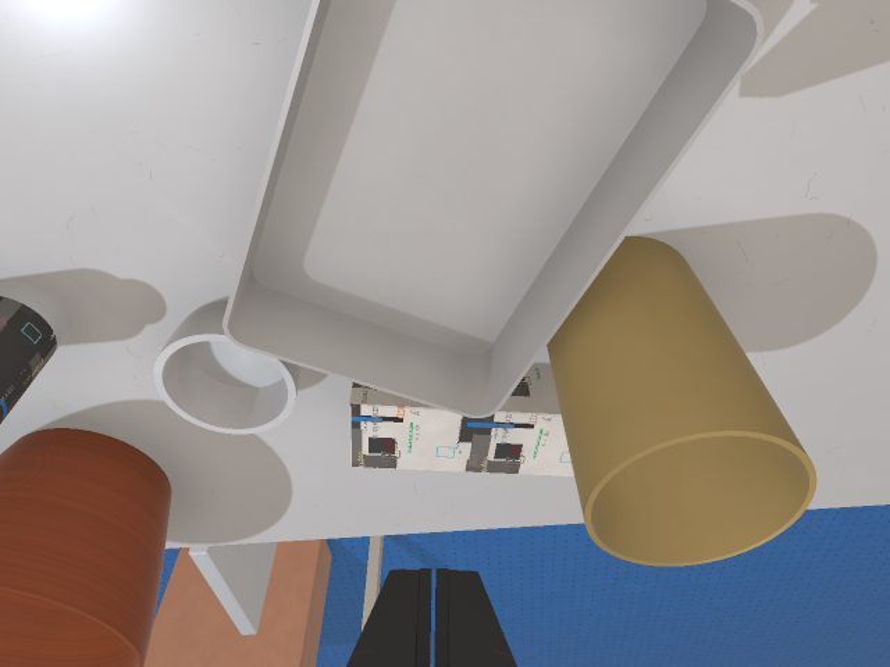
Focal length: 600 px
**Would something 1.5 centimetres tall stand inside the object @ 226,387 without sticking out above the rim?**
yes

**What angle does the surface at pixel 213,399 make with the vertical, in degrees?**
6

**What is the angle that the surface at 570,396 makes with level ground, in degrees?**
90

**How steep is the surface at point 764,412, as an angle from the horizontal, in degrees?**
90

